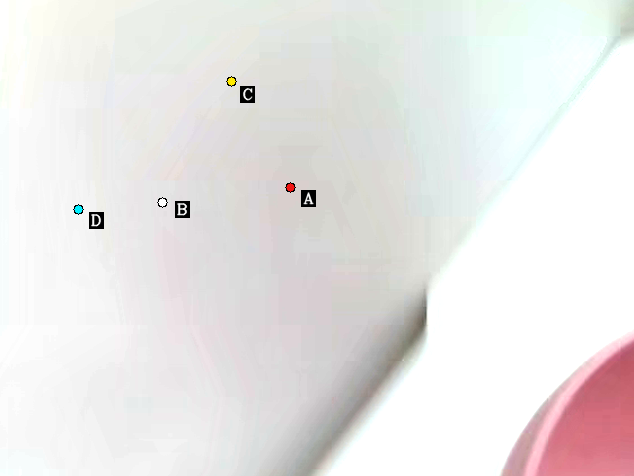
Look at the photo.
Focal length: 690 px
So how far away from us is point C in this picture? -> 31.9 cm
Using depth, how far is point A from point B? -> 8.3 cm
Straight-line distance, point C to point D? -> 9.4 cm
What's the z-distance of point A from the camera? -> 36.8 cm
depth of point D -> 27.6 cm
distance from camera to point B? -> 30.6 cm
